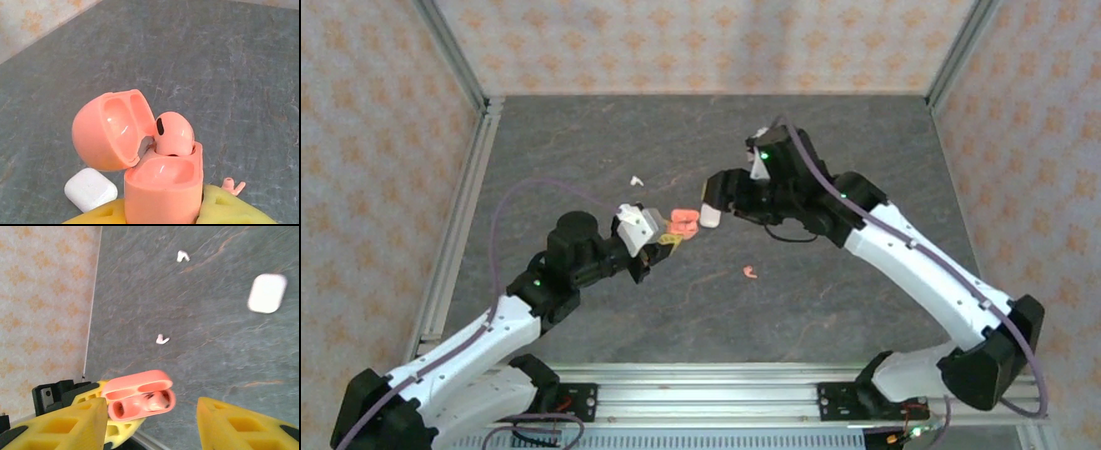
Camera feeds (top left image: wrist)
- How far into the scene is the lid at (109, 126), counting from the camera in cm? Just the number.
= 7.3
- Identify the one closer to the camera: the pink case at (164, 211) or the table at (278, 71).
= pink case
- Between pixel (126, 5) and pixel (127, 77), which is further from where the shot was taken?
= pixel (126, 5)
